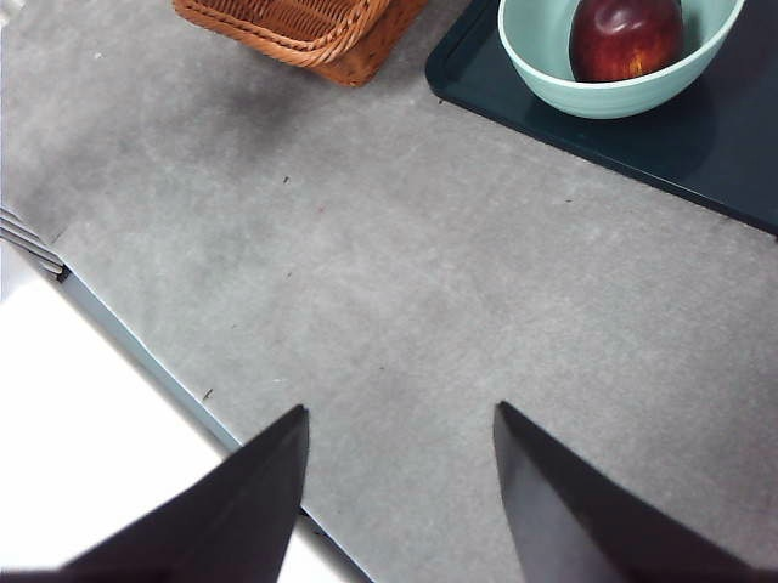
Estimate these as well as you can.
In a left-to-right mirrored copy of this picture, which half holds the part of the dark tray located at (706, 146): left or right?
left
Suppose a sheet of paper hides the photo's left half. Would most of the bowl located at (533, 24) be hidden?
no
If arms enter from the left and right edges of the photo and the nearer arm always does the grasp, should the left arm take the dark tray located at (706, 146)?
no
